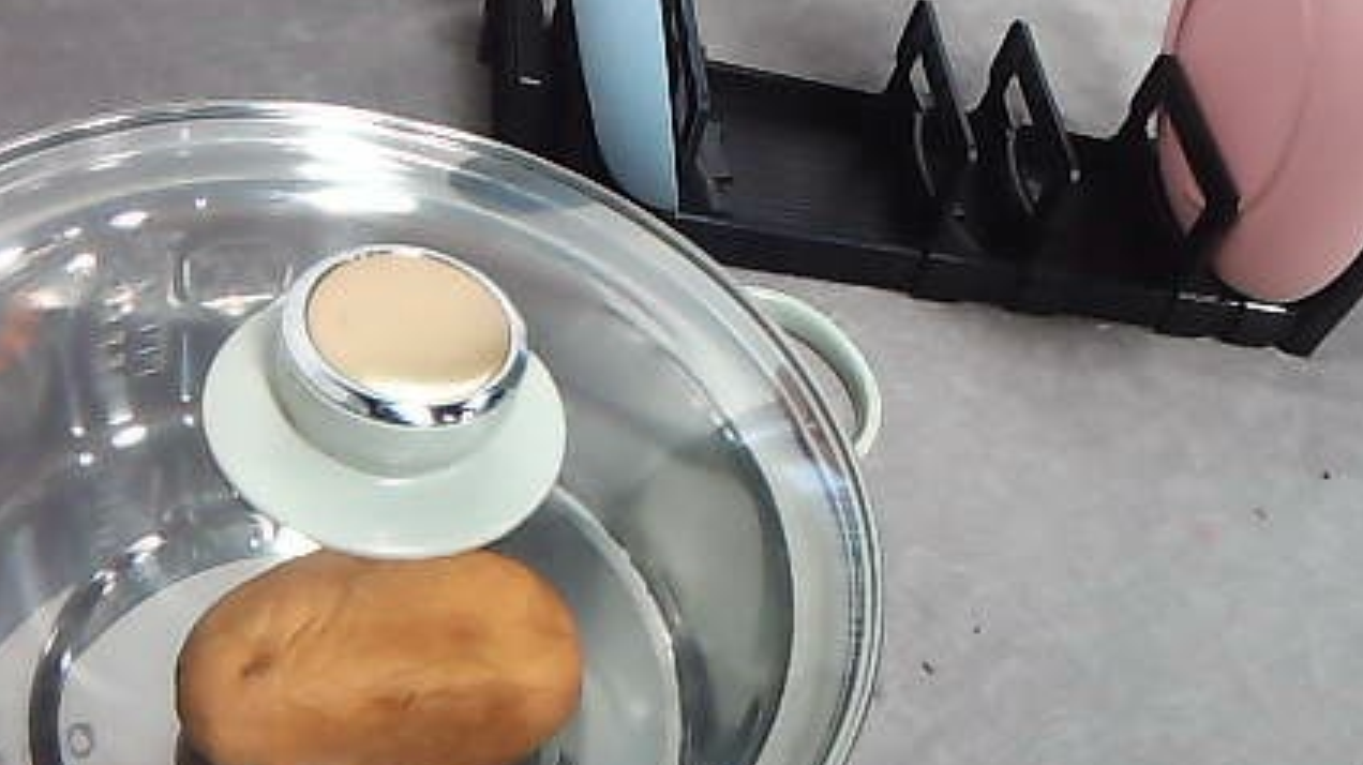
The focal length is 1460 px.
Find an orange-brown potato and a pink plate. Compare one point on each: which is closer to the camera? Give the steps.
Orange-brown potato: pixel (384, 670), depth: about 34.8 cm
Pink plate: pixel (1277, 81), depth: about 61.2 cm
Depths: 34.8 < 61.2
Closer: orange-brown potato
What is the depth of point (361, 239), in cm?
38.9
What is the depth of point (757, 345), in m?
0.400
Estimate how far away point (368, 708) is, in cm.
34.6
